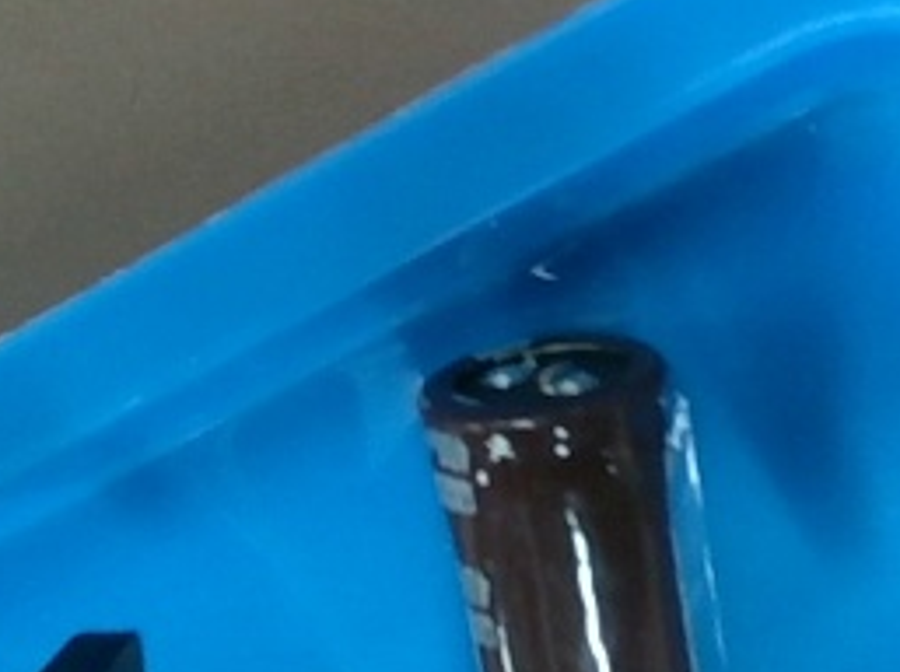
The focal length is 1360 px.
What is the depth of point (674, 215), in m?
0.17
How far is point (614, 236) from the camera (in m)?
0.17
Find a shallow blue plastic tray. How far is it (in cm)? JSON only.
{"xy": [894, 162], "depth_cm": 16.6}
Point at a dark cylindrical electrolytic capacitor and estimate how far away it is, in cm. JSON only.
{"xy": [544, 432], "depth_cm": 14.9}
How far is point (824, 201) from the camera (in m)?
0.17
